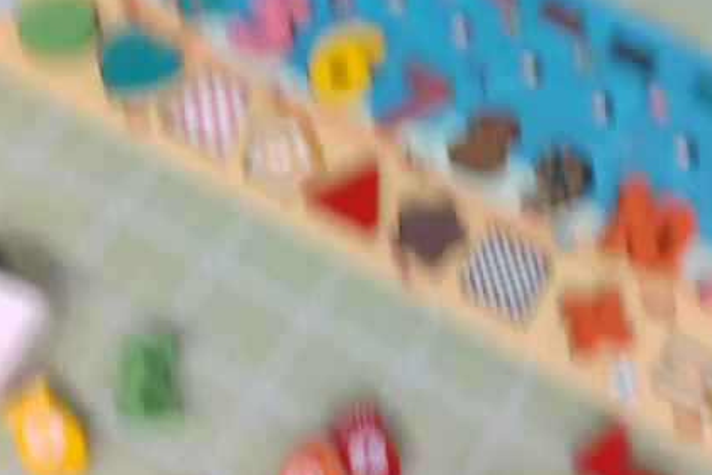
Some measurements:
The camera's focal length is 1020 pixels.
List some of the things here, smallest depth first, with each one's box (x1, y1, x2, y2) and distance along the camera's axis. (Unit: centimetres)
1. green wooden puzzle piece: [115, 332, 183, 424]; 41.5 cm
2. orange wooden puzzle piece: [559, 287, 634, 358]; 44.9 cm
3. checkered pentagon puzzle piece: [463, 226, 551, 326]; 45.2 cm
4. red wooden puzzle piece: [305, 161, 380, 234]; 45.9 cm
5. checkered pentagon puzzle piece: [164, 70, 249, 158]; 46.4 cm
6. orange wooden puzzle piece: [602, 175, 697, 273]; 46.6 cm
7. teal oval puzzle piece: [100, 31, 183, 95]; 46.7 cm
8. yellow wooden puzzle piece: [309, 20, 385, 105]; 47.8 cm

